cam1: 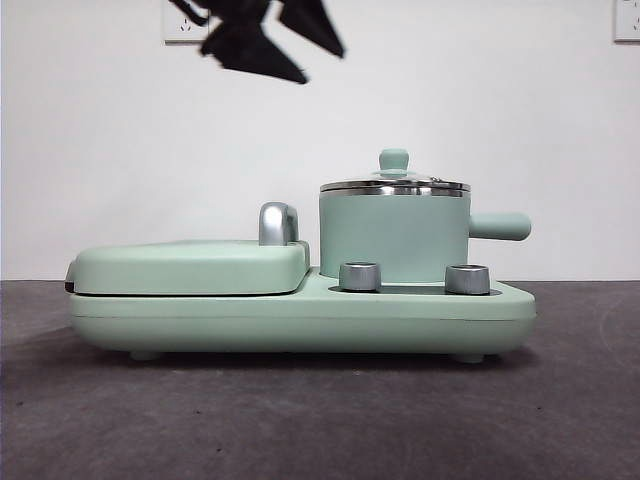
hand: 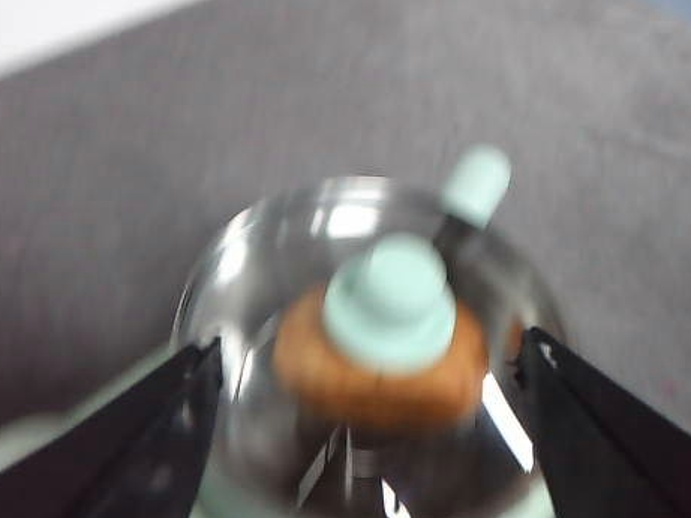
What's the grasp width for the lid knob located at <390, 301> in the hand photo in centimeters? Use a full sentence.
From the image, the width of the lid knob located at <390, 301> in the hand photo is estimated at 4.8 cm.
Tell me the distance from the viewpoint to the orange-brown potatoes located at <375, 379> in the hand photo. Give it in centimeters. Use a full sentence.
The distance between the camera and the orange-brown potatoes located at <375, 379> in the hand photo comes out to 25.3 cm.
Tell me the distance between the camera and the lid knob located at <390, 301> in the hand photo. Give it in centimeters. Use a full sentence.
Along the camera's viewing axis, the lid knob located at <390, 301> in the hand photo is 23.0 cm out.
